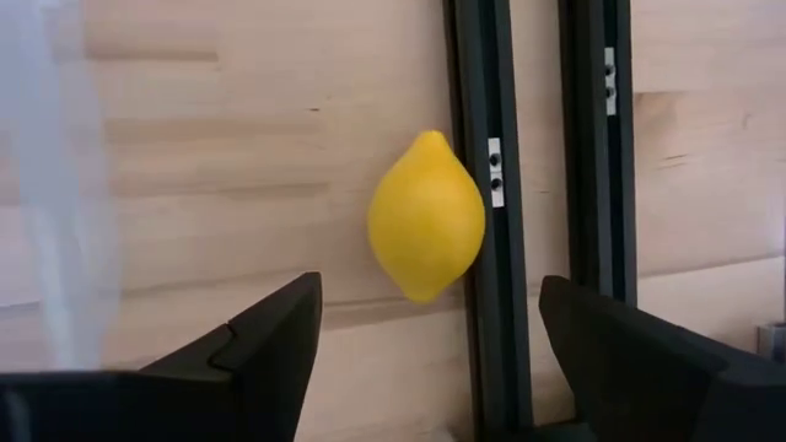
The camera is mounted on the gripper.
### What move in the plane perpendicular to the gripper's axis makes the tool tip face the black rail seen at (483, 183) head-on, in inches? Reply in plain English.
The planar move that aligns the end effector with the black rail seen at (483, 183) is 1.1 inches to the right and 0.6 inches up.

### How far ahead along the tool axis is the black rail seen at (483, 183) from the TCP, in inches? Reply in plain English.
The black rail seen at (483, 183) lies ahead of the gripper tips, along the gripper axis, by 2.4 inches.

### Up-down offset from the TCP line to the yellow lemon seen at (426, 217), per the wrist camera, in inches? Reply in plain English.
In the tool frame, the up-or-down offset from the tool line to the yellow lemon seen at (426, 217) is 0.3 inches up.

